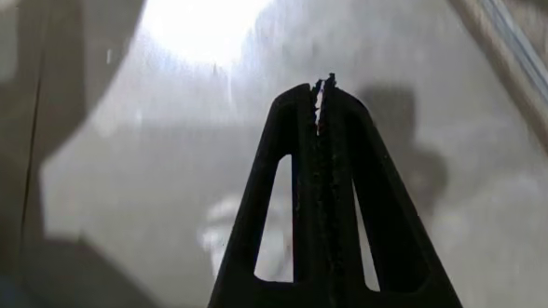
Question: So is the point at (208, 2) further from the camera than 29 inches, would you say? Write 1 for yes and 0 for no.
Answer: 0

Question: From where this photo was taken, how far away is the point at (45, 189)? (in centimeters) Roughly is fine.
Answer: 61 centimeters

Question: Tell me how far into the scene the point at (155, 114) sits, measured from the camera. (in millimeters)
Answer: 596 millimeters

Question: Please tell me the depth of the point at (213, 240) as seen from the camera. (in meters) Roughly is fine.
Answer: 0.60 meters

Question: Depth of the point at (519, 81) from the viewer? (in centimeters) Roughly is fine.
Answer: 55 centimeters

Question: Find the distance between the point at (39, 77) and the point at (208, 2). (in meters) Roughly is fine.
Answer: 0.19 meters

